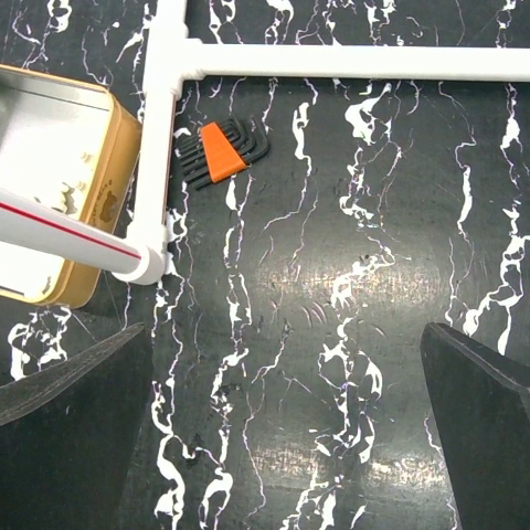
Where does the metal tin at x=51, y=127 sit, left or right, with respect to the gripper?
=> left
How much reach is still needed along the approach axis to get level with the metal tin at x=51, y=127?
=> 31.0 cm
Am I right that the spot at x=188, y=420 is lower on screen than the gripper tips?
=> yes
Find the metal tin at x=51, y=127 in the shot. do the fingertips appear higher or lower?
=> lower
